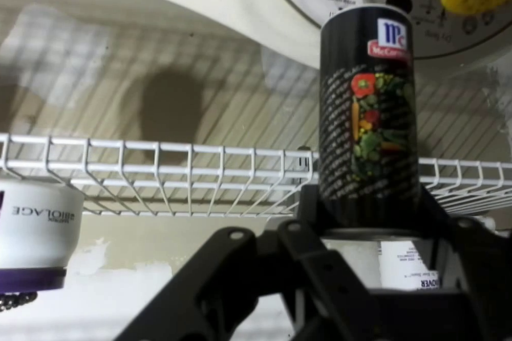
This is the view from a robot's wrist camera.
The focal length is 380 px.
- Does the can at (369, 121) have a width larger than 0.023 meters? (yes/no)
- Yes.
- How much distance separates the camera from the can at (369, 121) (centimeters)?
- Its depth is about 13.8 centimeters.
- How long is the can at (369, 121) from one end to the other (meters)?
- Looks like 0.088 meters.
